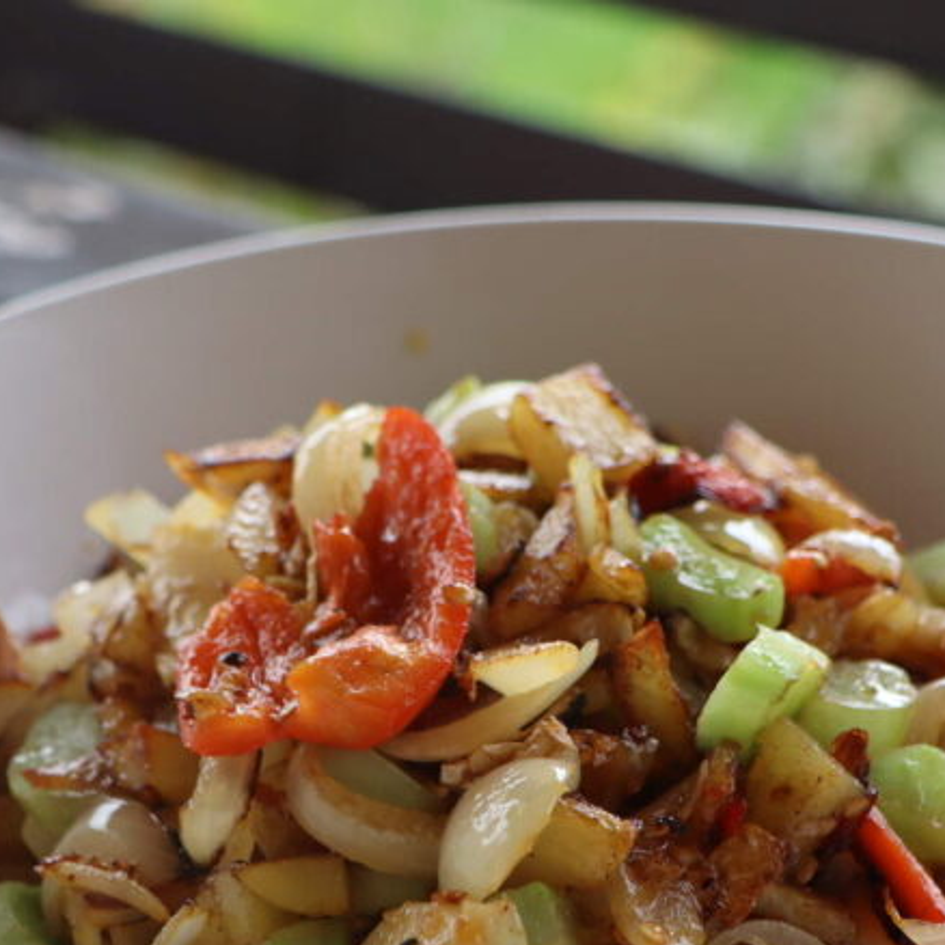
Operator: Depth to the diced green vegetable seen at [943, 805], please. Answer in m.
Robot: 0.342
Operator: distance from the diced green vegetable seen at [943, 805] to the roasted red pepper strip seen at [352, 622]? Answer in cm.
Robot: 6.6
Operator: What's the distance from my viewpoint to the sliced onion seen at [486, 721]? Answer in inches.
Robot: 13.4
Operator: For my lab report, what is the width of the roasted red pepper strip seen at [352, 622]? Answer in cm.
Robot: 2.3
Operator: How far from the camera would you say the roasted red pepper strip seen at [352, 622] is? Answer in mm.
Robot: 356
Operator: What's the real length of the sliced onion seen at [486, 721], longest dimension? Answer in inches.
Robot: 0.9
